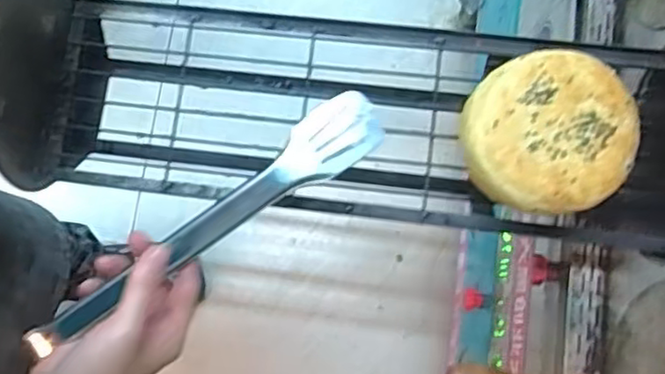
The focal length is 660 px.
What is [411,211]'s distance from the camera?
53.5 centimetres

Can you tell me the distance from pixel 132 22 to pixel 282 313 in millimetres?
712

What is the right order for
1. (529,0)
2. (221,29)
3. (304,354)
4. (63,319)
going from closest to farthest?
(63,319) < (221,29) < (529,0) < (304,354)

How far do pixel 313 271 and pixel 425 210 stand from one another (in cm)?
69.0

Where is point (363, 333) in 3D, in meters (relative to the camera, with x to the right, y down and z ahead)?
(0.055, 0.258, 1.176)

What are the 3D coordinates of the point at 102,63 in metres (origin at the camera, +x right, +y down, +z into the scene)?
(-0.201, -0.107, 0.567)

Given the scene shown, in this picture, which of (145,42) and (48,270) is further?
(48,270)

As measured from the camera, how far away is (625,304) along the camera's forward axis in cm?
59.2

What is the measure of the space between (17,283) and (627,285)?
0.649 metres

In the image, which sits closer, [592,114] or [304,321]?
[592,114]

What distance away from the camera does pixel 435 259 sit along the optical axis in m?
1.172

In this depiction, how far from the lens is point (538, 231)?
529 mm

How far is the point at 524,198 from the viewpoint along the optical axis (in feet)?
1.517

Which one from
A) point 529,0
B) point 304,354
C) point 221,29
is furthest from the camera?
point 304,354

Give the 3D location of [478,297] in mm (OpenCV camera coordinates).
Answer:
(188, 142, 864)

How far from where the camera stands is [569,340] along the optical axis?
58.8cm

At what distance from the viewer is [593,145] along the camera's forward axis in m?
0.463

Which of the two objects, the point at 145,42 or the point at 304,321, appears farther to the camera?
the point at 304,321

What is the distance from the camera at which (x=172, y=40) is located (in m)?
0.566

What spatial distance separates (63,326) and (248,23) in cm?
28.5

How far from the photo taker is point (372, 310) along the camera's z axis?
117.4cm

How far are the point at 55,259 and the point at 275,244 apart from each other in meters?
0.464

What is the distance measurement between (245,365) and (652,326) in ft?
2.585
